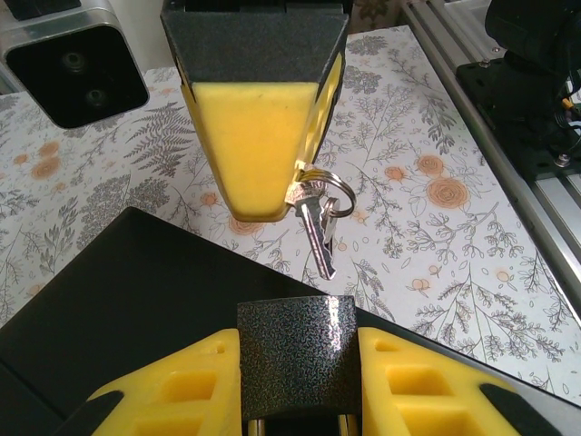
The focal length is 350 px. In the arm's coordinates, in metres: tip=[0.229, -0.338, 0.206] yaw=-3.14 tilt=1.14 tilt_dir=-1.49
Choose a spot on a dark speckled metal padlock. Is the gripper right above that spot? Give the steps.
Dark speckled metal padlock: at (295, 373)
Going straight down, the gripper lands at: (300, 348)
Gap right in the picture ≈ 0.000 m
Gap up in the picture ≈ -0.009 m
Picture right, in the arm's axes = (cos(yaw), sin(yaw)) = (cos(-3.14), sin(-3.14)) = (-1.000, -0.002)
Picture up, in the arm's axes = (-sin(yaw), cos(yaw)) = (0.002, -1.000)
Move = gap right × picture right + gap up × picture up = 0.000 × (-1.000, -0.002) + (-0.009) × (0.002, -1.000) = (0.000, 0.009) m
Target = tip + move = (0.229, -0.338) + (0.000, 0.009) = (0.229, -0.329) m
Length of the move = √(0.000² + 0.009²) = 0.009 m
Lined up (within 0.02 m)? 0.009 < 0.02, so yes
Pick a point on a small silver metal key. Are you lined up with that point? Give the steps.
Small silver metal key: at (318, 238)
Going straight down, the gripper lands at: (300, 348)
Gap right in the picture ≈ 0.007 m
Gap up in the picture ≈ 0.029 m
Picture right, in the arm's axes = (cos(yaw), sin(yaw)) = (cos(-3.14), sin(-3.14)) = (-1.000, -0.002)
Picture up, in the arm's axes = (-sin(yaw), cos(yaw)) = (0.002, -1.000)
Move = gap right × picture right + gap up × picture up = 0.007 × (-1.000, -0.002) + 0.029 × (0.002, -1.000) = (-0.007, -0.029) m
Target = tip + move = (0.229, -0.338) + (-0.007, -0.029) = (0.222, -0.367) m
Length of the move = √((-0.007)² + (-0.029)²) = 0.030 m
Lined up (within 0.02 m)? 0.030 ≥ 0.02, so no
